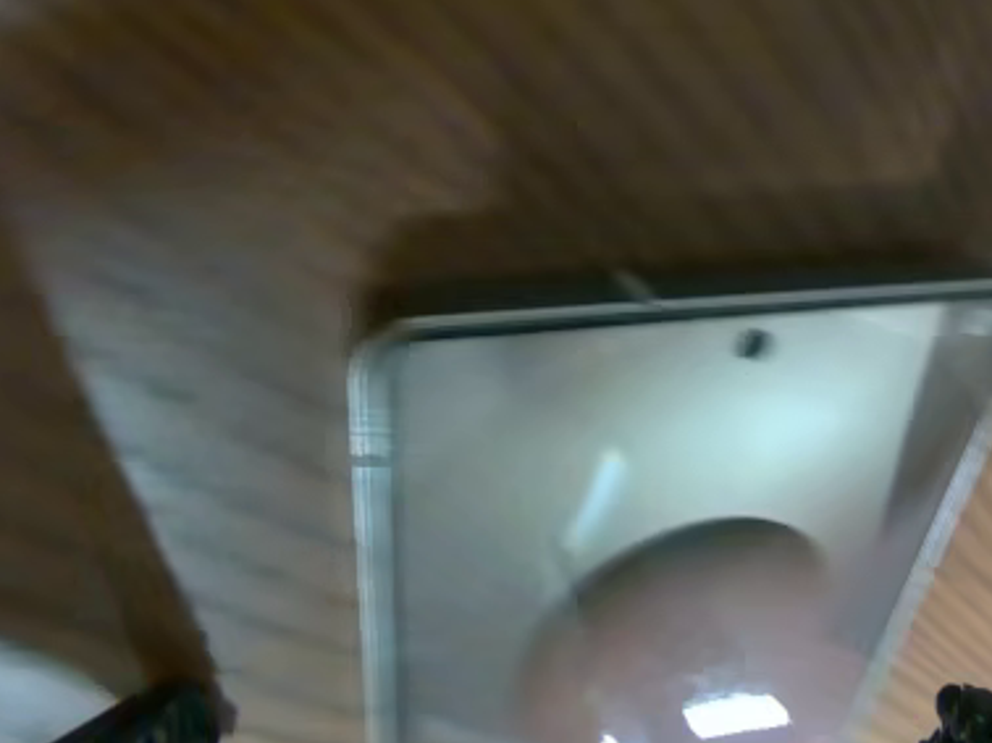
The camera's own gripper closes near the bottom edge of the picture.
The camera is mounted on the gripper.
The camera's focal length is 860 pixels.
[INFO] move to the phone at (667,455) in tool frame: Right: 1 cm, up: 3 cm, forward: 1 cm.
